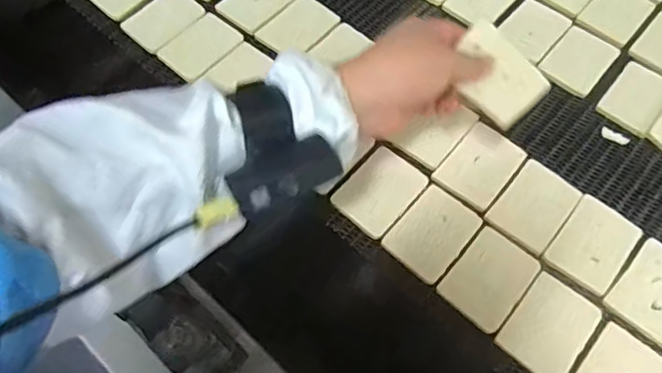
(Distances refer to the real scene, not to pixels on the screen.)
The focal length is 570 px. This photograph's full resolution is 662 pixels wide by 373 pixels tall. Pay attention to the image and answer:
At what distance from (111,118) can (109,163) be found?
0.088ft

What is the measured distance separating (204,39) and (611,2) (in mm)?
452

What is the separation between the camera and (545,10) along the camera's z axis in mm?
617

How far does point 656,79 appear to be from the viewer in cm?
57.5

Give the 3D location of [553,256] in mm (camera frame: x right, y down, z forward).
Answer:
(192, 60, 486)

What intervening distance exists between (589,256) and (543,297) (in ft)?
0.19

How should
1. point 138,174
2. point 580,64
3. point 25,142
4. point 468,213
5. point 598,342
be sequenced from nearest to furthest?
point 25,142 → point 138,174 → point 598,342 → point 468,213 → point 580,64

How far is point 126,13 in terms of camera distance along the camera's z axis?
620mm

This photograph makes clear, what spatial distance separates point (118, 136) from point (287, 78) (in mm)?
114

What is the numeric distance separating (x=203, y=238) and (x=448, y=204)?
229 mm

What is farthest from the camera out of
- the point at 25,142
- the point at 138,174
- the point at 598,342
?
the point at 598,342

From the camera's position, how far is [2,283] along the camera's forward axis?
26.9cm

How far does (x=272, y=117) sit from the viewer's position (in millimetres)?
378

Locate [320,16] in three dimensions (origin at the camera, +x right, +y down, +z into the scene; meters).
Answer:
(-0.011, -0.184, 0.611)

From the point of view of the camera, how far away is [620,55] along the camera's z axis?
590 millimetres

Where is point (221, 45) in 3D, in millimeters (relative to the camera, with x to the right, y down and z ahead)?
(-115, -148, 594)

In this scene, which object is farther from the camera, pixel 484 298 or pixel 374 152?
pixel 374 152

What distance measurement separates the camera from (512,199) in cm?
51.1

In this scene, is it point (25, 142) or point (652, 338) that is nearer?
point (25, 142)

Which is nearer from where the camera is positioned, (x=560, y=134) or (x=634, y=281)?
(x=634, y=281)

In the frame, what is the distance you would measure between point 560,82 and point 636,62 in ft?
0.29

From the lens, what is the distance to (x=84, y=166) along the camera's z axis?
330 mm

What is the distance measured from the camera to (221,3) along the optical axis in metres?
0.62
